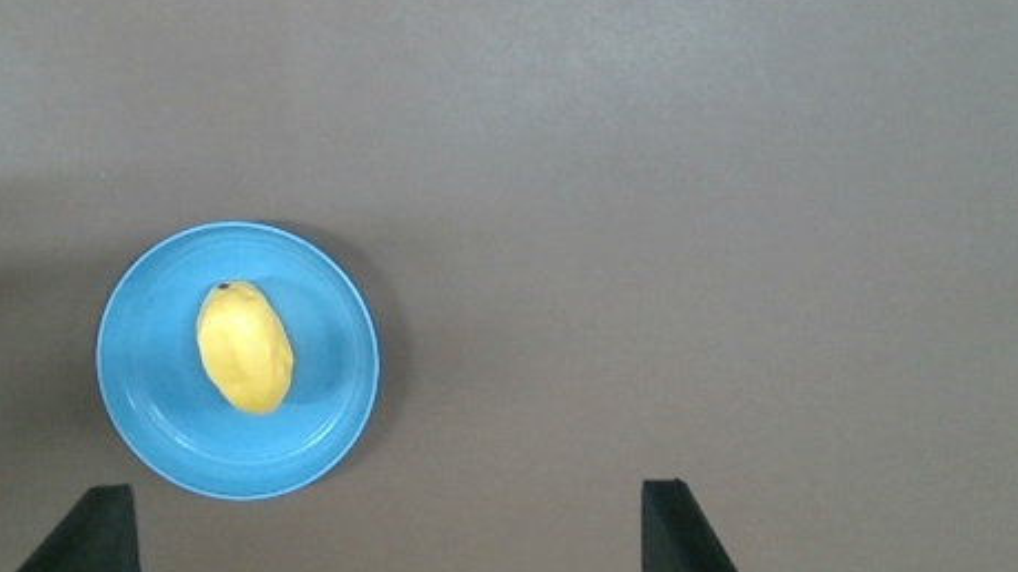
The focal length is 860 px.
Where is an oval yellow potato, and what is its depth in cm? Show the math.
Pixel: (247, 353)
Edges: (213, 287), (274, 408)
Apparent span = √((274 - 213)² + (408 - 287)²) = 136 px
Real span ≈ 8.8 cm
Distance from the camera = focal length · real span / apparent span = 860 · 8.8 / 136 = 55.6 cm
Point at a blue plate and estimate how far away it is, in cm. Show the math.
Pixel: (227, 453)
Edges: (98, 360), (378, 360)
Apparent span = 378 - 98 = 280 px
Real span ≈ 19.5 cm
Distance from the camera = focal length · real span / apparent span = 860 · 19.5 / 280 = 59.9 cm
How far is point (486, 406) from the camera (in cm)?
61.3
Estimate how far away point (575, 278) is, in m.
0.605
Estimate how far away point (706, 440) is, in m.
0.611
